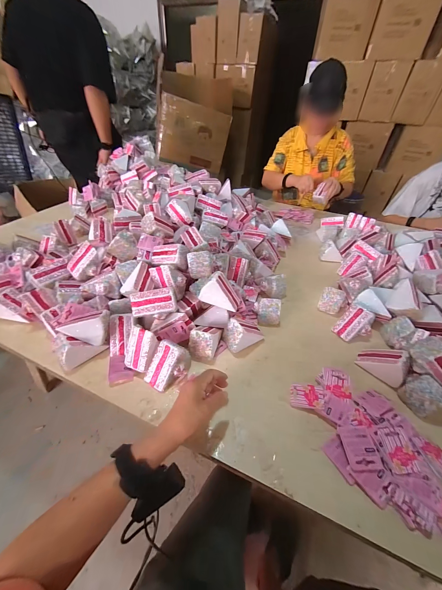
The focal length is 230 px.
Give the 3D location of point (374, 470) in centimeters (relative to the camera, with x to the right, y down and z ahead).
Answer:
(23.7, 27.0, 35.0)

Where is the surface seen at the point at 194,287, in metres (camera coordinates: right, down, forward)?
(-0.064, -0.017, 0.547)

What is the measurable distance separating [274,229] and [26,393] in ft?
4.16

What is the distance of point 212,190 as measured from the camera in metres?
0.89

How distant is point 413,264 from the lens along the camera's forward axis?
0.70 meters

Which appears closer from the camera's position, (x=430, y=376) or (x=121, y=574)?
(x=430, y=376)

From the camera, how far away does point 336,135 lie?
119.2 centimetres

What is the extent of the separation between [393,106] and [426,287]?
1.90 metres

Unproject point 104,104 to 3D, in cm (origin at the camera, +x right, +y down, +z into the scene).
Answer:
(-57.4, -93.5, 111.8)

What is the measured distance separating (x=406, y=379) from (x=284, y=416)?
26.8 centimetres

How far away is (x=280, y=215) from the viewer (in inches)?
42.89

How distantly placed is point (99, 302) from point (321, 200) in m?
1.03

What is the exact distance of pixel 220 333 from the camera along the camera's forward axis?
0.53 meters

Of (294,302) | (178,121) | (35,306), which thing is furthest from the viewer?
(178,121)

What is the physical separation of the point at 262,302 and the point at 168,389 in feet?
0.94

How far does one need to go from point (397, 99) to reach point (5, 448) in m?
3.00

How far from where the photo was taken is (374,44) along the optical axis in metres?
1.52

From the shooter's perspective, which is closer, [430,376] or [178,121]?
[430,376]

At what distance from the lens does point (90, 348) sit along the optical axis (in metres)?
0.46

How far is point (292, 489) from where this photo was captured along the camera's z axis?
336 millimetres

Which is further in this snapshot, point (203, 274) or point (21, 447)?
point (21, 447)

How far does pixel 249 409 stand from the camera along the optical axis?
42.6cm

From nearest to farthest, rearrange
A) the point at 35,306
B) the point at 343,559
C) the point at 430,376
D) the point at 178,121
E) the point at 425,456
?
the point at 425,456
the point at 430,376
the point at 35,306
the point at 343,559
the point at 178,121
